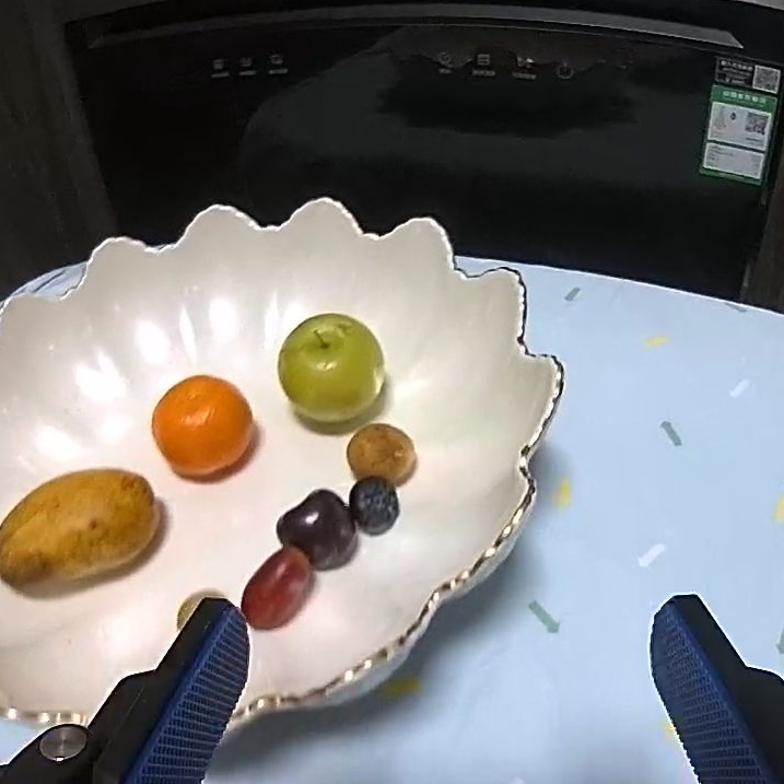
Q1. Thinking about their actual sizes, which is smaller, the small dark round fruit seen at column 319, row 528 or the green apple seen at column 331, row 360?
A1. small dark round fruit

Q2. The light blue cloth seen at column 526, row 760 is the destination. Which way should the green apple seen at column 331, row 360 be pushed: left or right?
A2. right

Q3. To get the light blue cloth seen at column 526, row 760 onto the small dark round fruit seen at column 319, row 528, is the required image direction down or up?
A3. up

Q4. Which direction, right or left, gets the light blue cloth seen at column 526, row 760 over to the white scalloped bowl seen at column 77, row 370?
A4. left

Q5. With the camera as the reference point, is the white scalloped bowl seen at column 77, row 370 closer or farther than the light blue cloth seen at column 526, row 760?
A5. farther

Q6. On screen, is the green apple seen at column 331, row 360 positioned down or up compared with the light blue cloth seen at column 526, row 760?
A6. up

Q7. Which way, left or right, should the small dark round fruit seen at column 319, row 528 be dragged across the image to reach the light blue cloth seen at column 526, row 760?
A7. right

